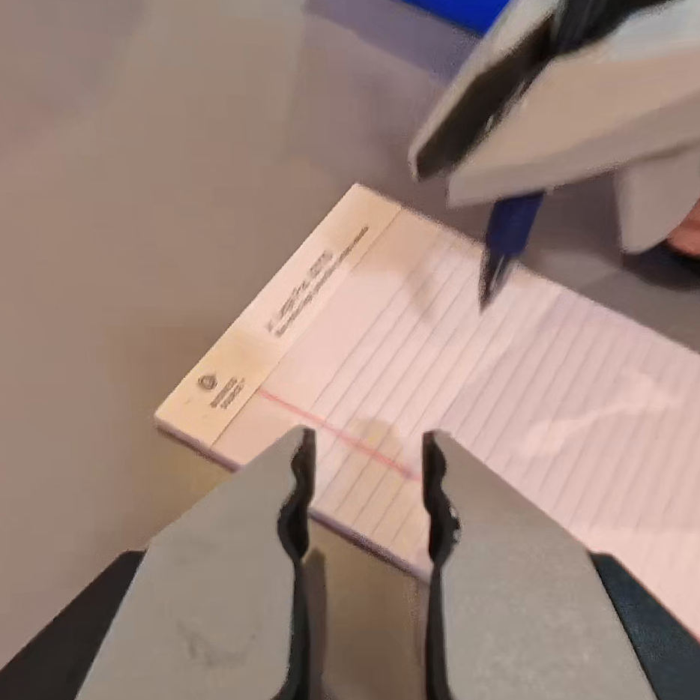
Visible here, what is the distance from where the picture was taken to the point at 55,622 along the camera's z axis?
0.077 metres

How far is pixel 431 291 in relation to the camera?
23.8cm

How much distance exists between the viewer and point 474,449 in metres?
0.197

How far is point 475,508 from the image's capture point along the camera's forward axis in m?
0.100

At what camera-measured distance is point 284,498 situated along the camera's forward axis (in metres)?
0.104

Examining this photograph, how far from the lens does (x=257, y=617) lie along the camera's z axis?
0.251 ft

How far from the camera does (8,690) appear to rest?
66 millimetres

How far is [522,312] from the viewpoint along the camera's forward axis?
0.769 ft

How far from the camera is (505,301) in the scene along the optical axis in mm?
238
